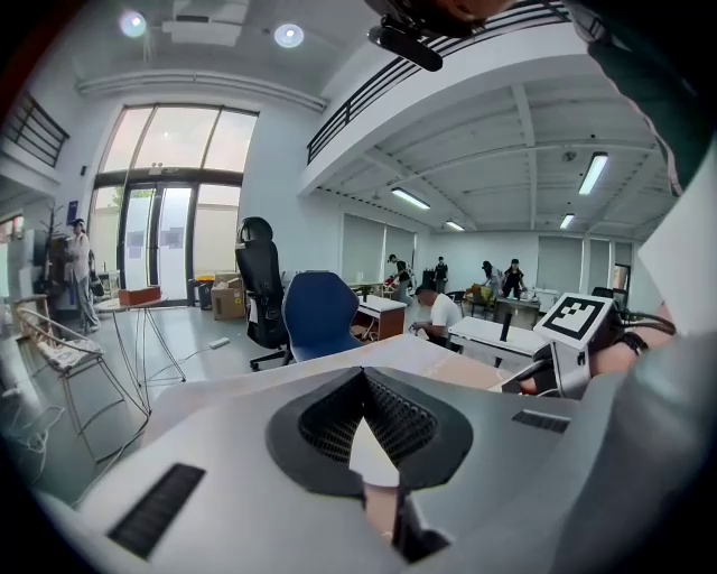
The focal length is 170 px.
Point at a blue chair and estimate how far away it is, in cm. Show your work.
Position in the image: (320, 314)
Edge pixels: (283, 321), (359, 303)
Size in the image = √((359 − 283)² + (321 − 303)²) = 78 px
Actual size ≈ 44.4 cm
Depth = focal length × actual size ÷ size in the image = 170 × 44.4 ÷ 78 = 96.8 cm
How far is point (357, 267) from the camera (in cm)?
462.9
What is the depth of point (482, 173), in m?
2.200
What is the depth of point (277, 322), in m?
1.035
